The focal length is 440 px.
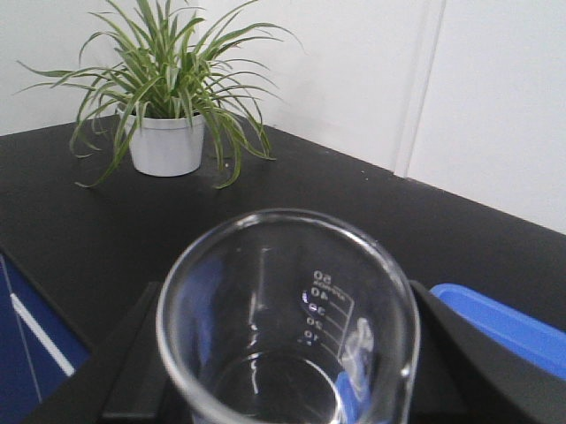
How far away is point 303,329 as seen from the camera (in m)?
0.120

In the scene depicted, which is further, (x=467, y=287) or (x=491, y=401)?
(x=467, y=287)

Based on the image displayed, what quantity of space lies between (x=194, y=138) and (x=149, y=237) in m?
0.265

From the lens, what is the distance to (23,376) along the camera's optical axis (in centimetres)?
94.1

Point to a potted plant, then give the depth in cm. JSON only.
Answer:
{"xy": [168, 114], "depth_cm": 86.0}

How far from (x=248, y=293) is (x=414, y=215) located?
0.777m

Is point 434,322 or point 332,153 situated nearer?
point 434,322

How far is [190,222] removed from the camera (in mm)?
768

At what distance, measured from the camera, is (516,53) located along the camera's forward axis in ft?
2.615

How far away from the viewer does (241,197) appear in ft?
2.839

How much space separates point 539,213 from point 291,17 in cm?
71.9

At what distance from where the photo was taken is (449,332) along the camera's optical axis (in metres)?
0.087

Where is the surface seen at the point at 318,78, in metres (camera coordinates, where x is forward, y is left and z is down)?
(1.104, -0.087, -0.300)

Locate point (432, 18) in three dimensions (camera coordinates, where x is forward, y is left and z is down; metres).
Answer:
(0.871, -0.290, -0.353)

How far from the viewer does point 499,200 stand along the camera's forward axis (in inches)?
35.24

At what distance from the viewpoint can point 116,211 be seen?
30.89 inches

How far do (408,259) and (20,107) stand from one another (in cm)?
94.3

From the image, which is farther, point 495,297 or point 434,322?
point 495,297
